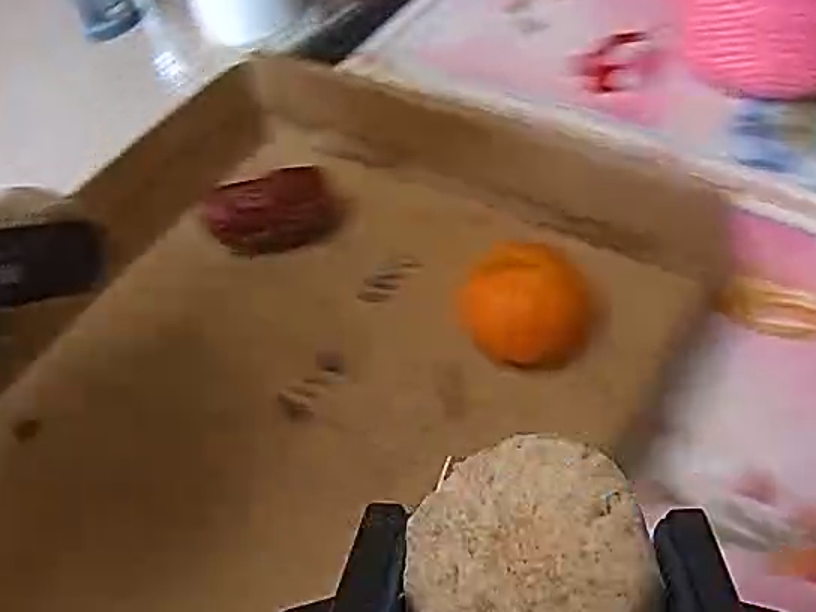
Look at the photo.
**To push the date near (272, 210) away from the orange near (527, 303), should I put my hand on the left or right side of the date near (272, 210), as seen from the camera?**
Right

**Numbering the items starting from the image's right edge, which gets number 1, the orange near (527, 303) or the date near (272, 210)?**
The orange

